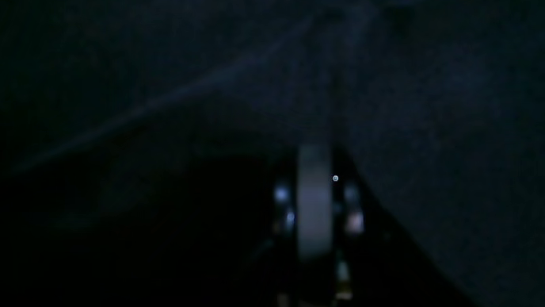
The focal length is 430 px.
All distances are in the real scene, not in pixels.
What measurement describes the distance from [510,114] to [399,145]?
3.1 centimetres

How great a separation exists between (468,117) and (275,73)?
2.16 inches

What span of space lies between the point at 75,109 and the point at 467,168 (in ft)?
0.389

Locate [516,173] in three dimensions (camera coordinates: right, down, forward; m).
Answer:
(0.070, 0.006, 0.119)

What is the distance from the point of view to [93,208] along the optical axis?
0.150 metres

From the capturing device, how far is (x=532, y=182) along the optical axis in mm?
119

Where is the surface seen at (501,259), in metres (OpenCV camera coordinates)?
(0.073, 0.033, 0.128)

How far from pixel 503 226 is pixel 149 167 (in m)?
0.112

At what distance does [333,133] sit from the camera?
0.411 ft

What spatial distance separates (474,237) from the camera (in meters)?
0.128

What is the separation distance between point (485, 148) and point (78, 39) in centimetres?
11.9

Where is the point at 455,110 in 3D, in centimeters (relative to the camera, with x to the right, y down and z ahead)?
(5.0, -1.2, 11.6)

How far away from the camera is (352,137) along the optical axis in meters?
0.124

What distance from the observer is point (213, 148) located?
13.4 centimetres

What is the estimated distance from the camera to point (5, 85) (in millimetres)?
140

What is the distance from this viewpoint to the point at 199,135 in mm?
134

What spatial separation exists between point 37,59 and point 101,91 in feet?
0.066

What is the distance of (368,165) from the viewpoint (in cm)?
12.6
